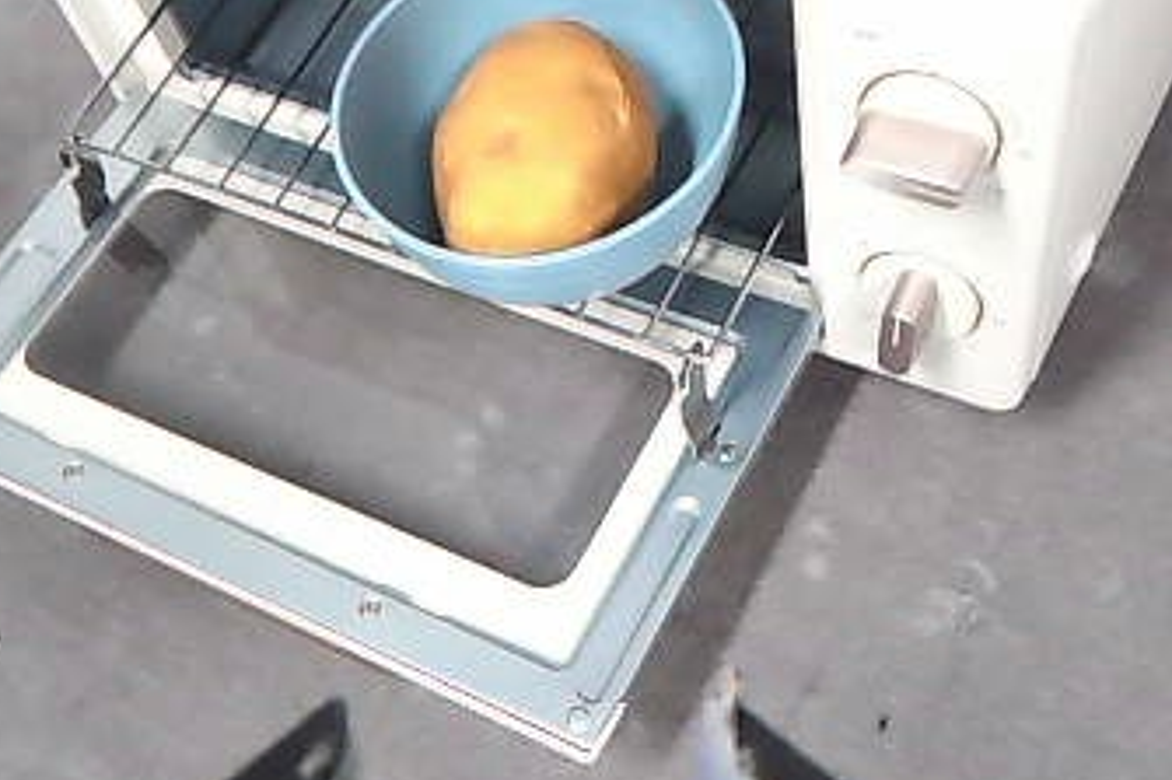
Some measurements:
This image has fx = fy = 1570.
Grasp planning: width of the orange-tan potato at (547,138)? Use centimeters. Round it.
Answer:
~7 cm.
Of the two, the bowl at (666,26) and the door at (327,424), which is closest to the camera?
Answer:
The bowl.
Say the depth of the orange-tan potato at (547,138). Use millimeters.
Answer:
~454 mm.
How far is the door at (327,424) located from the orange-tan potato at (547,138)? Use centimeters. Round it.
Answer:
~16 cm.
